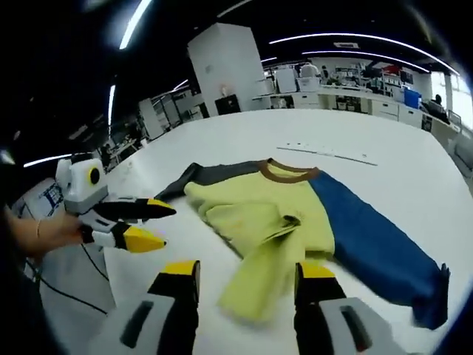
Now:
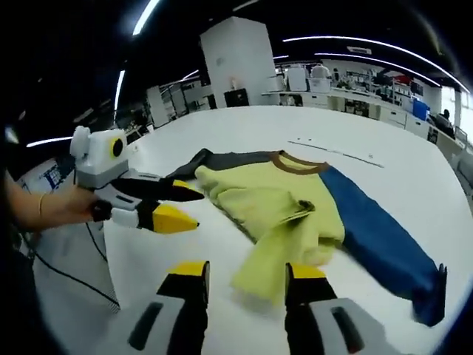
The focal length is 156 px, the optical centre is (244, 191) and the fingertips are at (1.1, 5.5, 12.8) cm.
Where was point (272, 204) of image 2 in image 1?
[259, 219]
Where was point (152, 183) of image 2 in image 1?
[129, 204]
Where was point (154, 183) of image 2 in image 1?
[131, 204]
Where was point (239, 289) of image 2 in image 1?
[225, 309]
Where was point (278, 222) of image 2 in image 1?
[262, 241]
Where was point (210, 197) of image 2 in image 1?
[199, 214]
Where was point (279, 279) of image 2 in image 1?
[264, 299]
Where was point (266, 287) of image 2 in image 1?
[251, 307]
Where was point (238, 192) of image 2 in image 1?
[225, 209]
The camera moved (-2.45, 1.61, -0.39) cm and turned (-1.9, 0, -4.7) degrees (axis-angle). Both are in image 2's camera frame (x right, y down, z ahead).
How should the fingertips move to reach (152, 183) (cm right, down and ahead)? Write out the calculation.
Match in image 1: (129, 204)
Lens distortion: too large to triangulate
Estimated depth: about 18.5 cm
Right of the camera: about -12.4 cm
Down from the camera: about -1.1 cm
Offset = (right, down, depth) - fingertips = (-12.4, -1.1, 18.5) - (1.1, 5.5, 12.8) = (-13.5, -6.6, 5.7) cm
Between the fingers? no
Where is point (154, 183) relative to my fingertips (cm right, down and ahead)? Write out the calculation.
Match in image 1: (131, 204)
Lens distortion: too large to triangulate
Estimated depth: about 18.7 cm
Right of the camera: about -12.1 cm
Down from the camera: about -1.0 cm
Offset = (right, down, depth) - fingertips = (-12.1, -1.0, 18.7) - (1.1, 5.5, 12.8) = (-13.2, -6.5, 5.9) cm
Between the fingers? no
